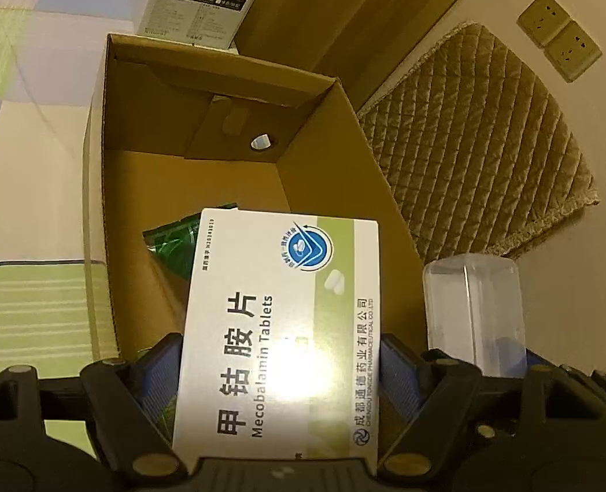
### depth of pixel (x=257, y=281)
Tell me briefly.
Estimated at 152 millimeters.

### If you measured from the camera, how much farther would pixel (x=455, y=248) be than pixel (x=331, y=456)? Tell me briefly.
606 millimeters.

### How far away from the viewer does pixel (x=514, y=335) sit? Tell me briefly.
204 millimeters, roughly.

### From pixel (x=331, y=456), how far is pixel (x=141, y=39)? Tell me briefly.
Somewhere around 296 millimeters.

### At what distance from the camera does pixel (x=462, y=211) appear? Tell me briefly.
The camera is 729 millimeters from pixel (x=462, y=211).

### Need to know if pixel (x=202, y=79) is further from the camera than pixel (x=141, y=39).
Yes

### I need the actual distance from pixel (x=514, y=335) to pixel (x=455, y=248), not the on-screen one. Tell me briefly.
The distance is about 557 millimeters.

